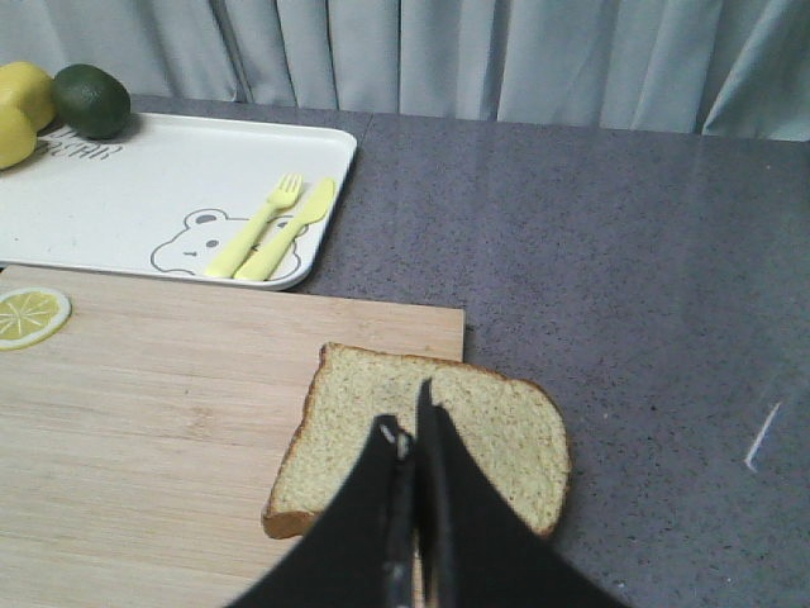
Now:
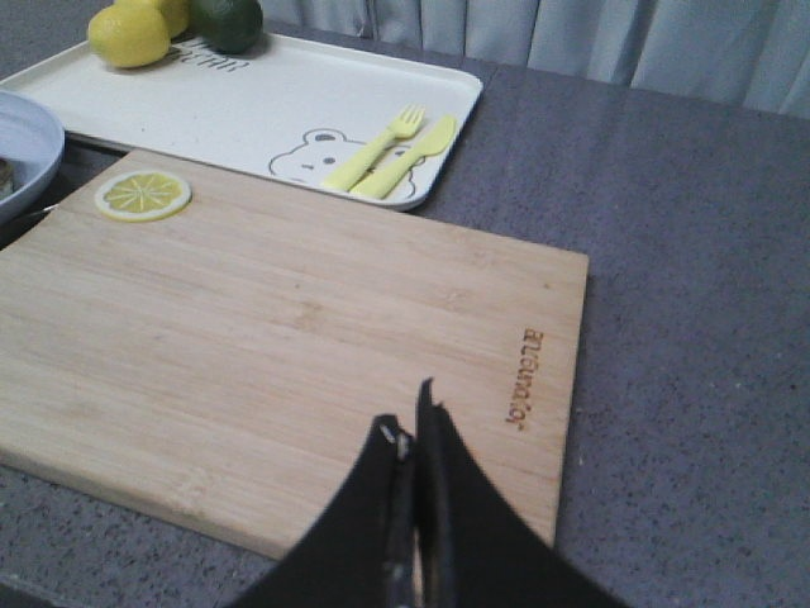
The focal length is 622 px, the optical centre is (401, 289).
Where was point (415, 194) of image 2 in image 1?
[300, 267]
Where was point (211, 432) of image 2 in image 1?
[110, 569]
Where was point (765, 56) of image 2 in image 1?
[610, 79]
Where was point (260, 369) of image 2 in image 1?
[154, 491]
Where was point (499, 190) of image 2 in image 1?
[380, 249]
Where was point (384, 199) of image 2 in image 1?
[268, 279]
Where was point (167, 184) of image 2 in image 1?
[45, 301]
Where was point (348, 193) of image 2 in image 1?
[232, 278]
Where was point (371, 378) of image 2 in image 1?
[265, 479]
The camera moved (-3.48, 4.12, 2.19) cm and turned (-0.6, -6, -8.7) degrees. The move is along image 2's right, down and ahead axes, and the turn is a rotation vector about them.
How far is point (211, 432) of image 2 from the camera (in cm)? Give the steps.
In image 1: (110, 569)
Lens distortion: small
Corrected for the turn = (110, 569) rotated by (0.6, 6, 8.7) degrees = (151, 509)
Disparity in y = 509 - 432 = 77 px
Pixels from centre = 509 - 289 = 220 px
Depth = (focal length × move down - pixels from centre × move ahead) / disparity = (622 × 4.12 - 220 × 2.19) / 77 = (2562.64 - 481.8) / 77 = 2080.84 / 77 = 27.0 cm
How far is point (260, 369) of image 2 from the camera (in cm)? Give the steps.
In image 1: (154, 491)
Lens distortion: small
Corrected for the turn = (154, 491) rotated by (0.6, 6, 8.7) degrees = (201, 443)
Disparity in y = 443 - 369 = 74 px
Pixels from centre = 443 - 289 = 154 px
Depth = (focal length × move down - pixels from centre × move ahead) / disparity = (622 × 4.12 - 154 × 2.19) / 74 = (2562.64 - 337.26) / 74 = 2225.38 / 74 = 30.1 cm
